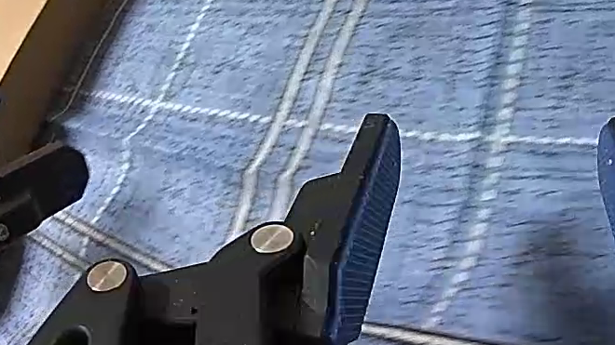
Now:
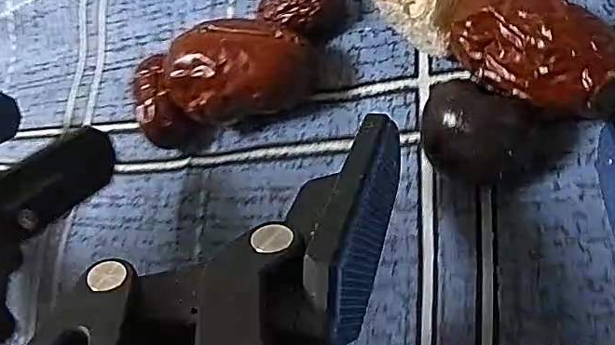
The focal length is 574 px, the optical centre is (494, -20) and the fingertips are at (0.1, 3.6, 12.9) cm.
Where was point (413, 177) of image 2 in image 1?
out of view
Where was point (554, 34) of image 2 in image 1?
out of view
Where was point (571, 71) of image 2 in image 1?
out of view
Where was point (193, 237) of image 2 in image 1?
[520, 18]
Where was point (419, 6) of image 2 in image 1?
out of view
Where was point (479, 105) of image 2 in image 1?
out of view
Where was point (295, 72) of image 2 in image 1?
out of view
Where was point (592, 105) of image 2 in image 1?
out of view
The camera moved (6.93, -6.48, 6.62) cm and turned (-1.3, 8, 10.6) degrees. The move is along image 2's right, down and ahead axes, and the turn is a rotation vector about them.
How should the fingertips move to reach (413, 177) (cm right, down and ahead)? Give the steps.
Match in image 1: out of view, so can't triangulate
Depth by eye ≈ 13.5 cm
Right of the camera ≈ -2.0 cm
Down from the camera ≈ 4.9 cm
From the fingertips = (right, down, depth) − fingertips = (-2.0, 4.9, 13.5) − (0.1, 3.6, 12.9) = (-2.1, 1.3, 0.6) cm
Between the fingers? maybe
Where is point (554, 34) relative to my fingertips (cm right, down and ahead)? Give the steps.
Match in image 1: out of view, so can't triangulate
Depth by eye ≈ 12.3 cm
Right of the camera = (x − centre x) × depth ÷ focal length = (554 − 494) × 12.3 ÷ 574 = 1.3 cm
Down from the camera = (y − centre y) × depth ÷ focal length = (34 − (-20)) × 12.3 ÷ 574 = 1.2 cm
From the fingertips = (right, down, depth) − fingertips = (1.3, 1.2, 12.3) − (0.1, 3.6, 12.9) = (1.2, -2.4, -0.6) cm
Between the fingers? no
